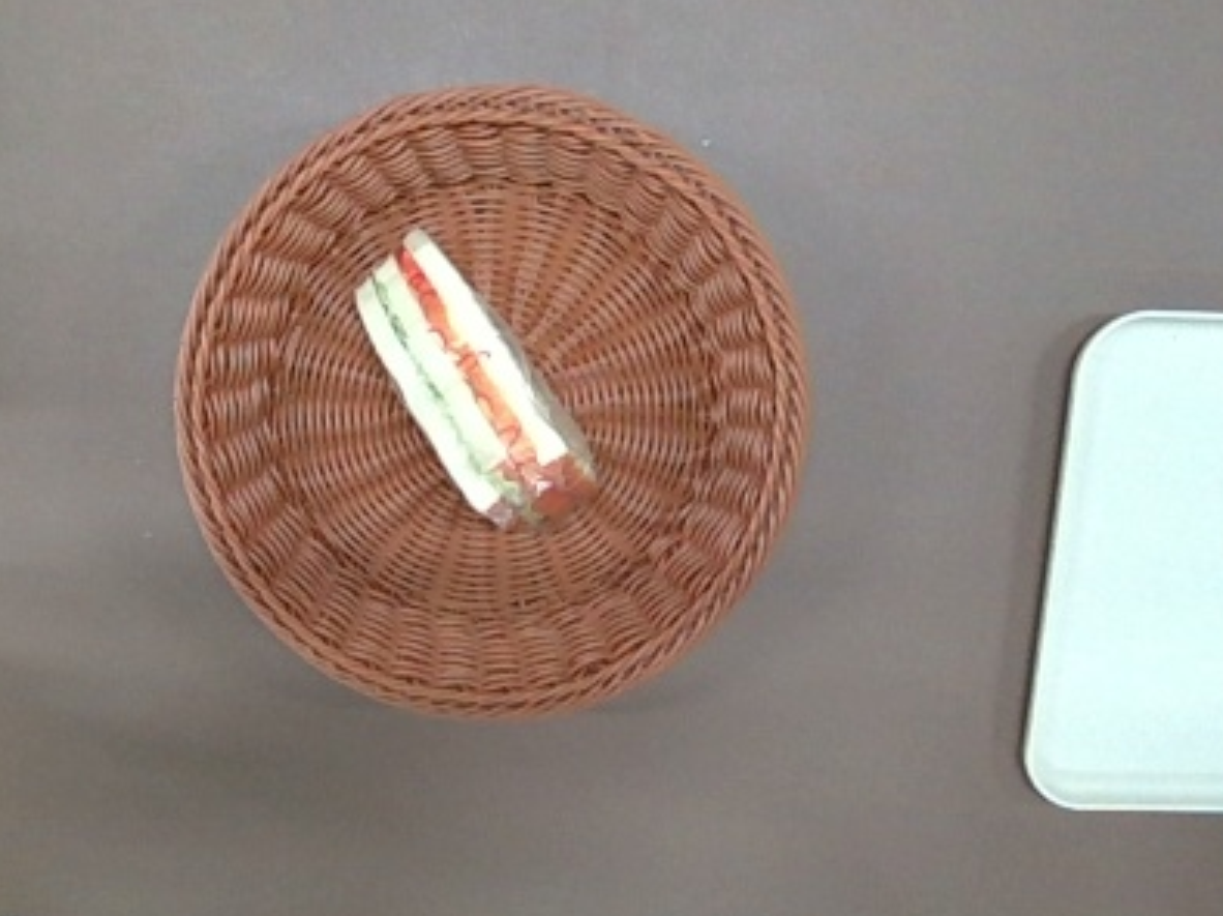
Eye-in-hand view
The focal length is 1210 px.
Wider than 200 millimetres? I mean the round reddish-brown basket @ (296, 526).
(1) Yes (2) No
(1) Yes

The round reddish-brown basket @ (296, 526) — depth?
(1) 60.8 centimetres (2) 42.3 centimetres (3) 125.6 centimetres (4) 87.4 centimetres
(1) 60.8 centimetres

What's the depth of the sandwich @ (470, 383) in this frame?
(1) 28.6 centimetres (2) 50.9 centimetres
(2) 50.9 centimetres

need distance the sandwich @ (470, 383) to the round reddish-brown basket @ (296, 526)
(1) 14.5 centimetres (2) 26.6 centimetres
(1) 14.5 centimetres

